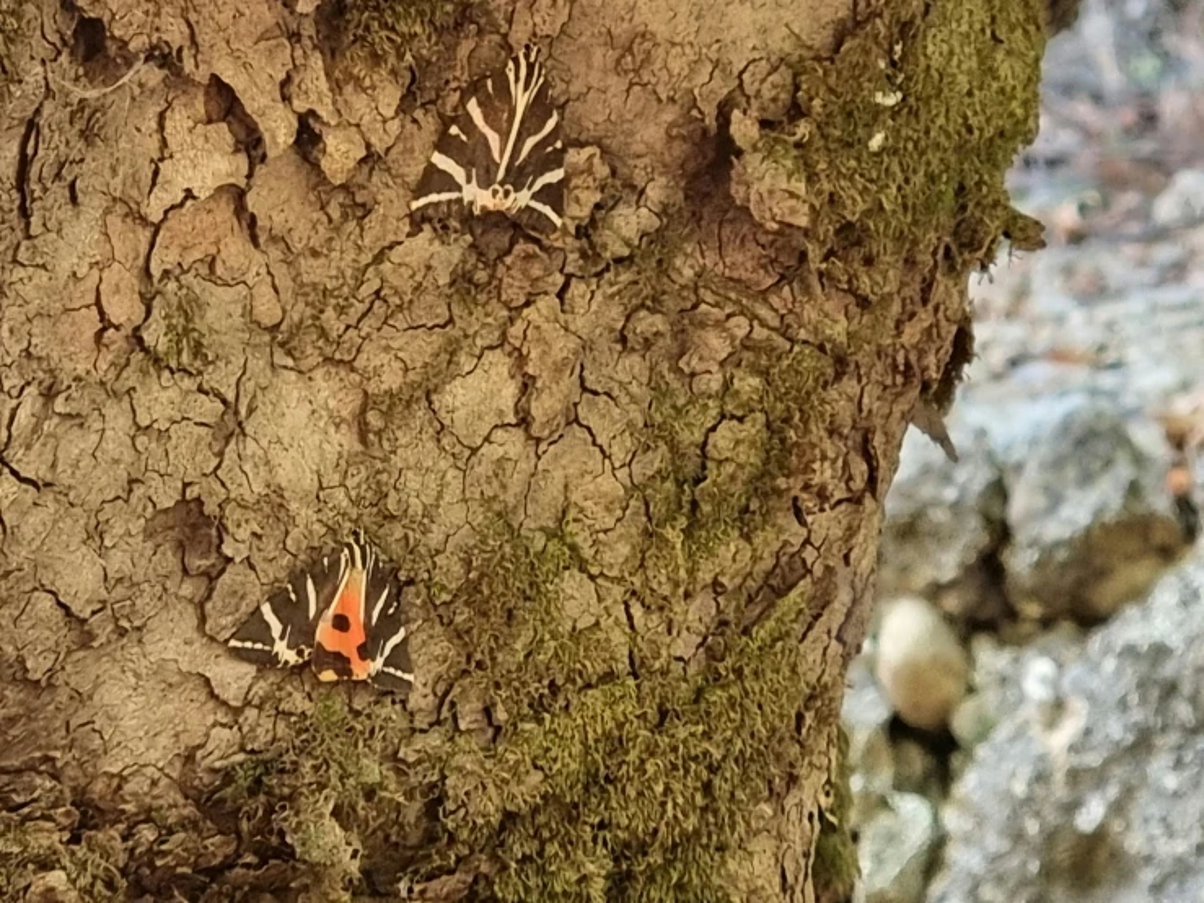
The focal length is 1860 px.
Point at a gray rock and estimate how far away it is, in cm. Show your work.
Location: (1087, 519)
Edges: (1067, 615), (1111, 408)
Apparent size = √((1111 − 1067)² + (615 − 408)²) = 212 px
Actual size ≈ 9.0 cm
Depth = focal length × actual size / apparent size = 1860 × 9.0 / 212 = 79.0 cm
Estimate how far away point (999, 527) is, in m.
0.811
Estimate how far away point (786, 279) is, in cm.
48.6
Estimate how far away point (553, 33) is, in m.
0.461
